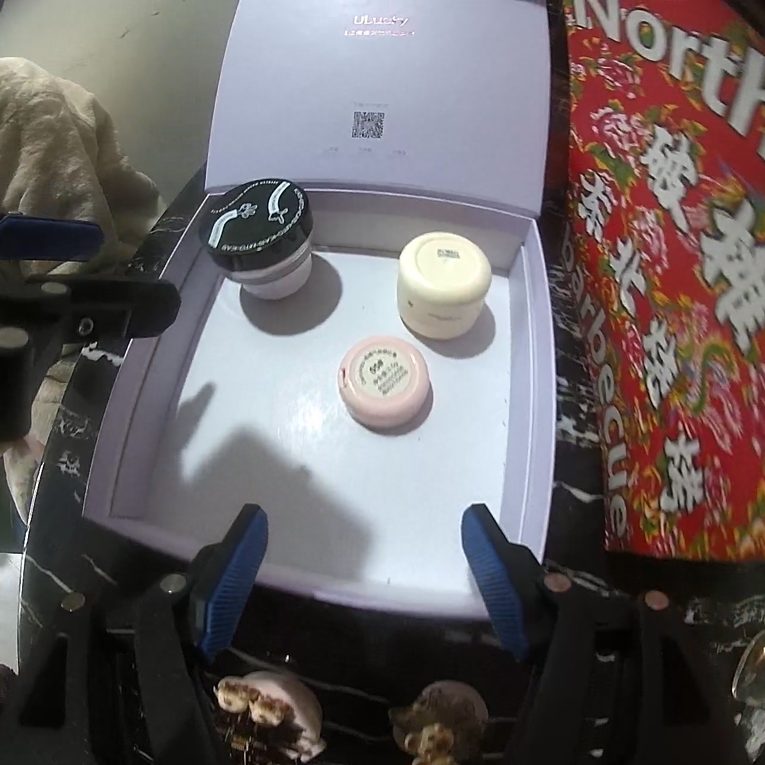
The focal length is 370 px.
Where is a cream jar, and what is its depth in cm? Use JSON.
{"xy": [444, 275], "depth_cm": 18.2}
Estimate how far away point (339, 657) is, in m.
0.17
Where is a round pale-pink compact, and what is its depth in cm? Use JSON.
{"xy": [382, 375], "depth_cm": 19.4}
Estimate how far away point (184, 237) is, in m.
0.20
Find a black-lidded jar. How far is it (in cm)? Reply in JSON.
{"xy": [255, 230], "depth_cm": 17.6}
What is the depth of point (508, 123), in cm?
15.7
